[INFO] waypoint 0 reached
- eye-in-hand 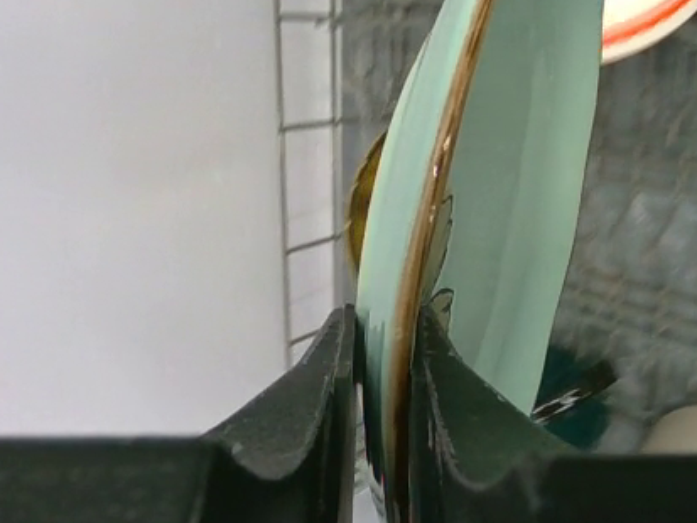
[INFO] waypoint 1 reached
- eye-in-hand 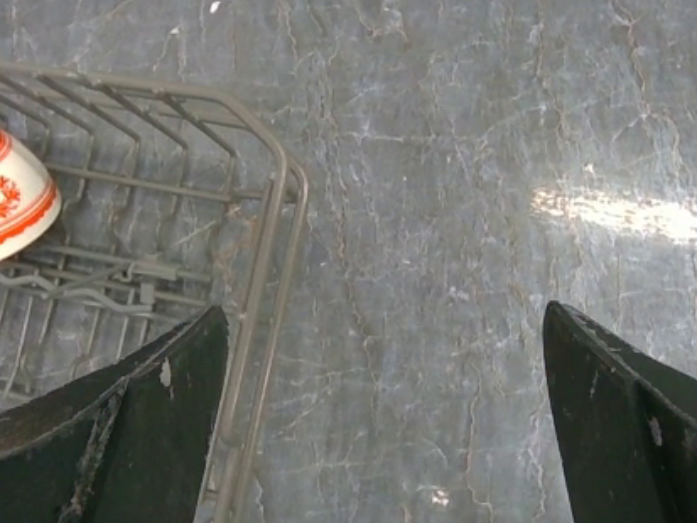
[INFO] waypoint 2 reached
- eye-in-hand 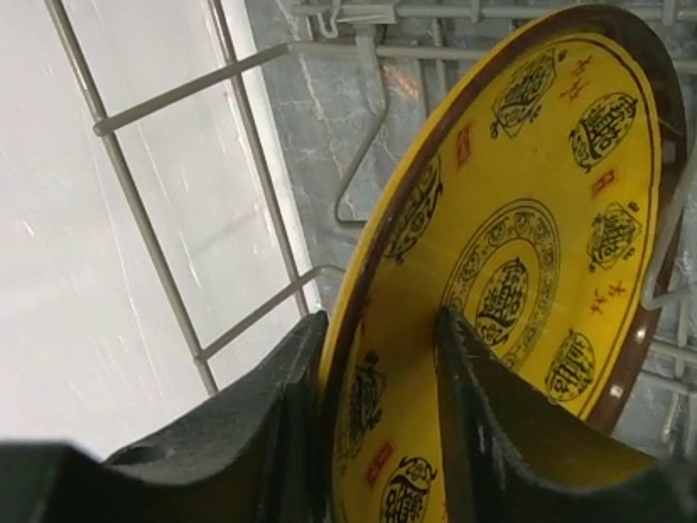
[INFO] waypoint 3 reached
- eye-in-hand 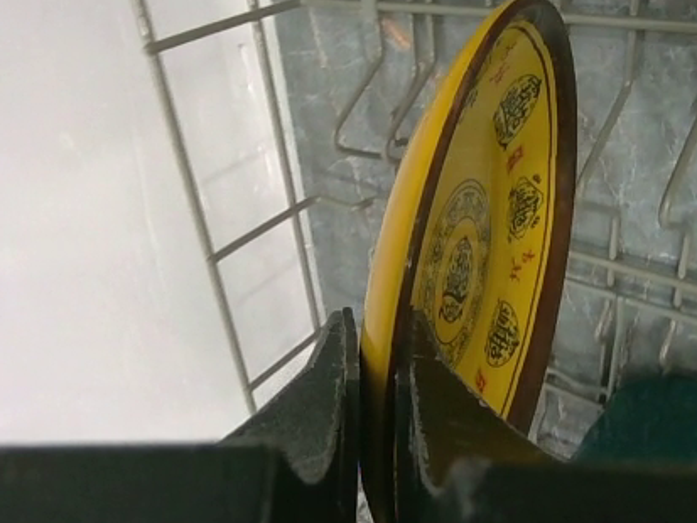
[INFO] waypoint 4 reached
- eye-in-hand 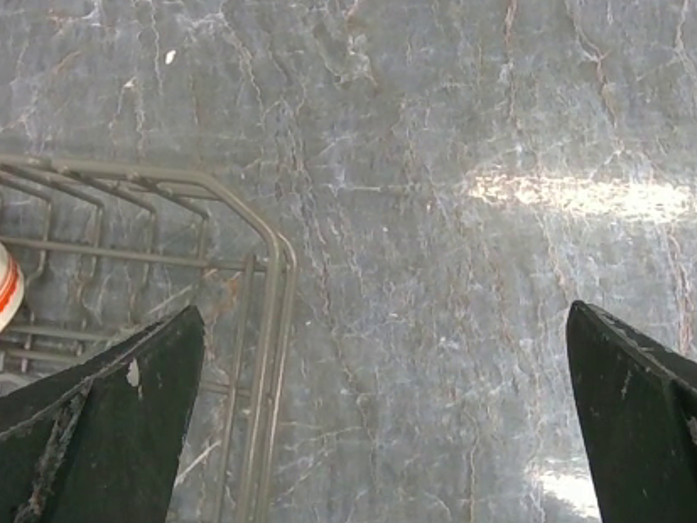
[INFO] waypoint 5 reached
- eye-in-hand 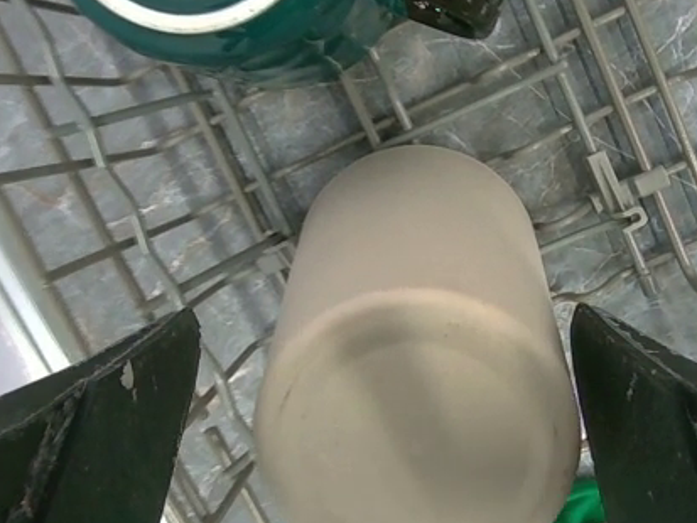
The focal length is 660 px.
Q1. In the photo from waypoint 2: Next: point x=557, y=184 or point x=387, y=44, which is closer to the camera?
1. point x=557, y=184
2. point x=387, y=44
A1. 1

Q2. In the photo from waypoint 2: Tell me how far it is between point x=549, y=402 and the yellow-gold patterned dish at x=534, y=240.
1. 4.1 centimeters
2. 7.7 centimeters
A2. 2

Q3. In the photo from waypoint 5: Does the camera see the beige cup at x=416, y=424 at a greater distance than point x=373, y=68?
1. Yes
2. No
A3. 2

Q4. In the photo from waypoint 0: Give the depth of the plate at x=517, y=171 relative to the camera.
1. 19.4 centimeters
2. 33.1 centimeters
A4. 1

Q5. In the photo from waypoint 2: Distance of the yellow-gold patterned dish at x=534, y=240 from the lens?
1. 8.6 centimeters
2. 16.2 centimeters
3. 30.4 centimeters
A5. 2

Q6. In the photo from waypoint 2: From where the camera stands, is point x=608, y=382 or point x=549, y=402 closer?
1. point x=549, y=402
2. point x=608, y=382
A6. 1

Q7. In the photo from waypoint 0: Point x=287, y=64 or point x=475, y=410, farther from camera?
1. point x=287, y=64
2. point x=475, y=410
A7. 1

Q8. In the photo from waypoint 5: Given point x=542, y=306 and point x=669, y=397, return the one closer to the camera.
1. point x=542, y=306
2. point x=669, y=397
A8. 2

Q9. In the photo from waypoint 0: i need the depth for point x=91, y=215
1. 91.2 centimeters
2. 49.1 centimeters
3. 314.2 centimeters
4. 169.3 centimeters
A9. 2

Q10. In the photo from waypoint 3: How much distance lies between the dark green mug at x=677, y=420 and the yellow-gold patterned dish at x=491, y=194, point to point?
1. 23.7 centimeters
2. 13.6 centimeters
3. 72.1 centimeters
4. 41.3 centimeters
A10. 2

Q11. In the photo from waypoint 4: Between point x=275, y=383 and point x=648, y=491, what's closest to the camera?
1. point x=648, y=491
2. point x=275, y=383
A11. 1

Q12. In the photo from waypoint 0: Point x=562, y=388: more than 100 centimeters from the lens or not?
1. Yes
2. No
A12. 2

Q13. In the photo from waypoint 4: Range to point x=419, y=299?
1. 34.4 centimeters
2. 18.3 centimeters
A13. 1

